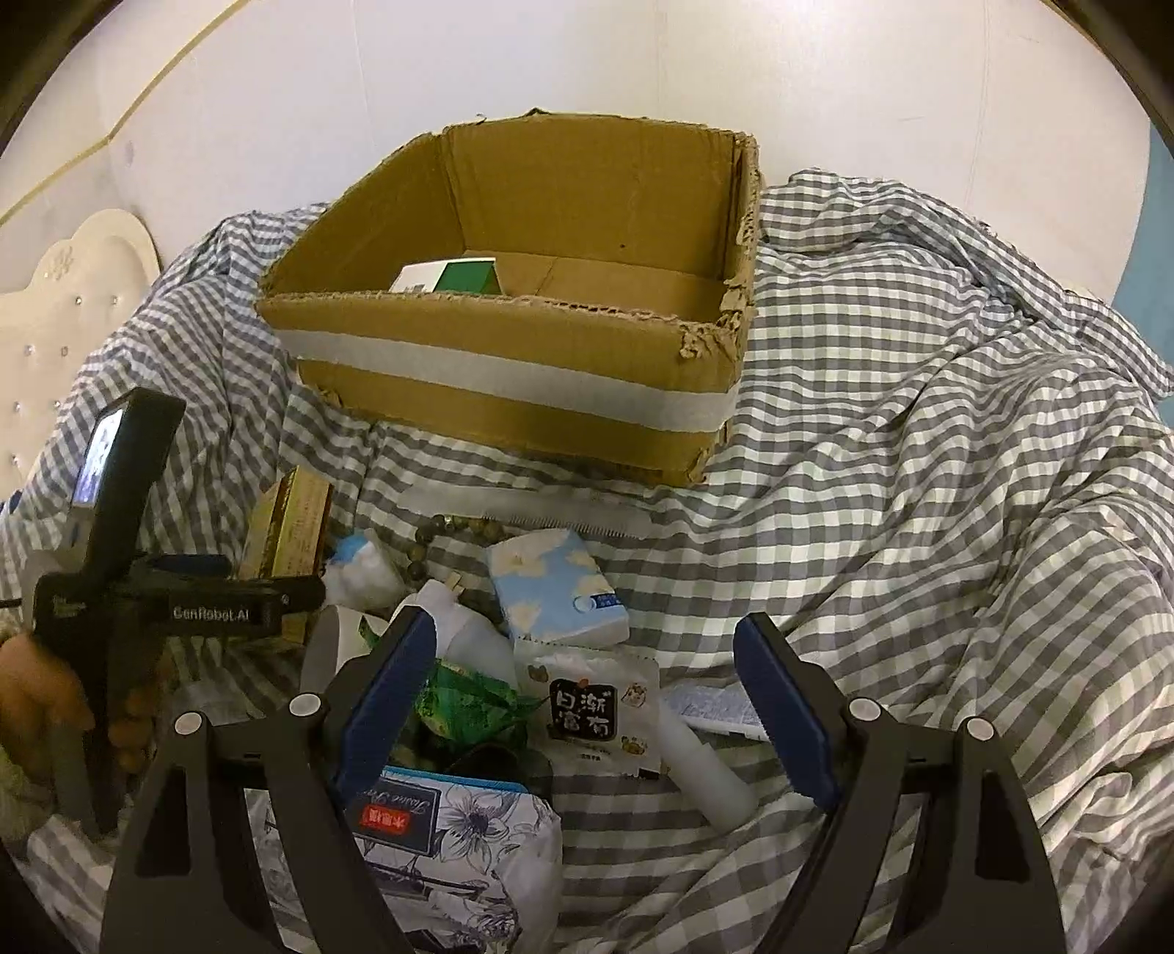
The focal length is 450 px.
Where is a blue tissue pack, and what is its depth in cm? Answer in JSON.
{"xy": [558, 594], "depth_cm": 20.3}
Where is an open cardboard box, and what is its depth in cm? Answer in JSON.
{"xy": [513, 307], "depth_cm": 16.6}
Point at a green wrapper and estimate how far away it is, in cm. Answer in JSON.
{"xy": [468, 696], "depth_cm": 16.8}
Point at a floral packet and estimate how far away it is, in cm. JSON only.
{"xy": [454, 836], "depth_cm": 11.1}
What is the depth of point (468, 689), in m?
0.169
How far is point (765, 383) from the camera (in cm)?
29.9
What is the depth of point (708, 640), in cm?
20.5
